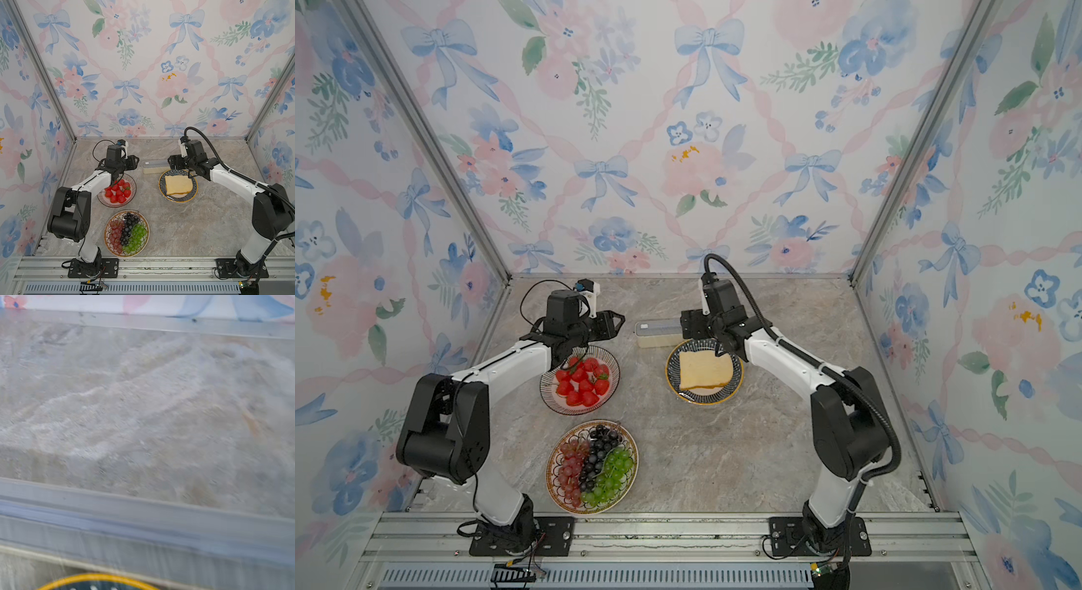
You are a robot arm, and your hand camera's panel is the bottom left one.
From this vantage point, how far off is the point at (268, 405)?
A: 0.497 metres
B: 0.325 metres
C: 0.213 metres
B
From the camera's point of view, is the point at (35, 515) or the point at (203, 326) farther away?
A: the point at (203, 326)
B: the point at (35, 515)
A
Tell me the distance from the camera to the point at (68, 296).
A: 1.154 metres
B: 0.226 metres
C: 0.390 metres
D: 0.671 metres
C
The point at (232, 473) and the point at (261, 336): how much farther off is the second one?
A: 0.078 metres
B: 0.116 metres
A
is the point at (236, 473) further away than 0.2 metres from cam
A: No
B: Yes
B
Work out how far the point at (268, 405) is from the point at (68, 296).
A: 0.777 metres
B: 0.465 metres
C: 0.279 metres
C
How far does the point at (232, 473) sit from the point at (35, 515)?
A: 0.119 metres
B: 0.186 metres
B
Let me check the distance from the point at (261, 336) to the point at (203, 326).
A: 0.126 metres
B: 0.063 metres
B
